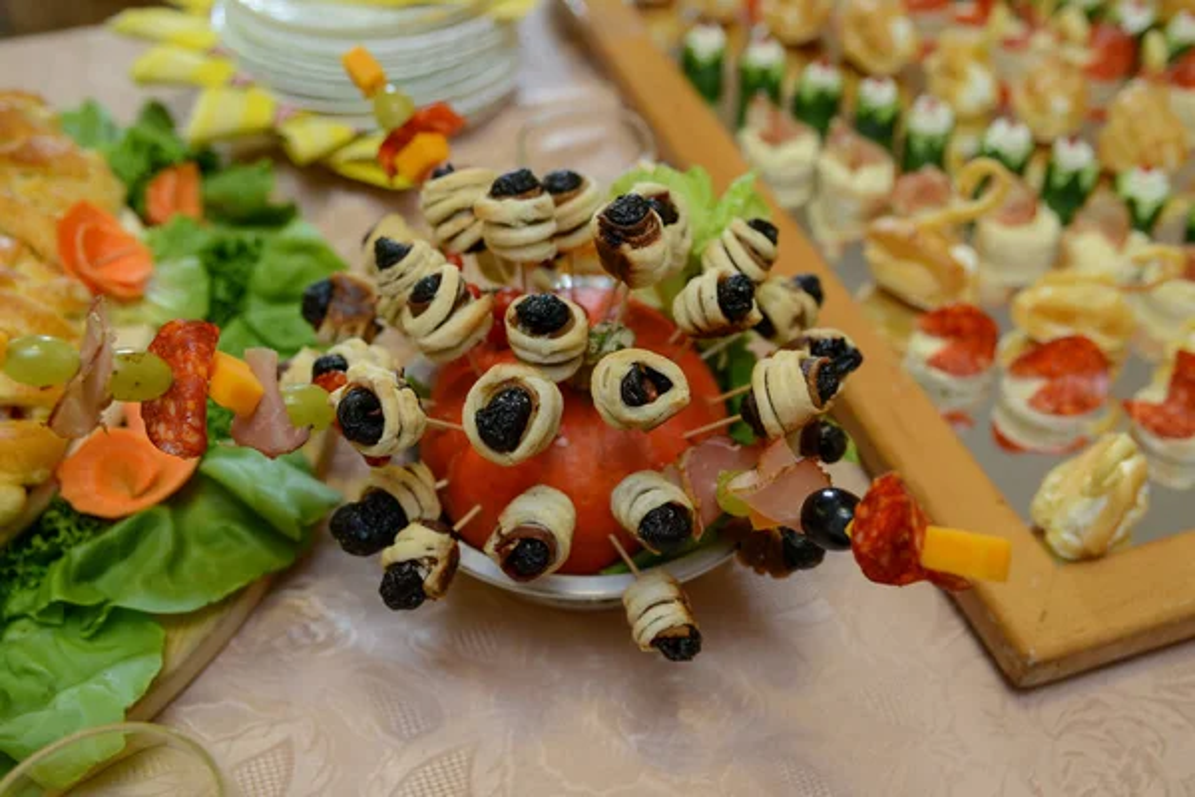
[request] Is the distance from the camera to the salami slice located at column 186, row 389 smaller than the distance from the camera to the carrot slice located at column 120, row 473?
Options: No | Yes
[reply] Yes
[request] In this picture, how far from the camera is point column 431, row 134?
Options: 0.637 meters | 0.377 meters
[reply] 0.637 meters
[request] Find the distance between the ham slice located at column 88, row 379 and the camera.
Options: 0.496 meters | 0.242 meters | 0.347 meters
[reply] 0.496 meters
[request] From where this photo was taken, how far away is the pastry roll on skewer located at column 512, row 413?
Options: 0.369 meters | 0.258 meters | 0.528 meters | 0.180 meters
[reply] 0.528 meters
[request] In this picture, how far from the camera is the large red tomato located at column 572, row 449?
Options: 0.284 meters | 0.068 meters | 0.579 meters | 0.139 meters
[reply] 0.579 meters
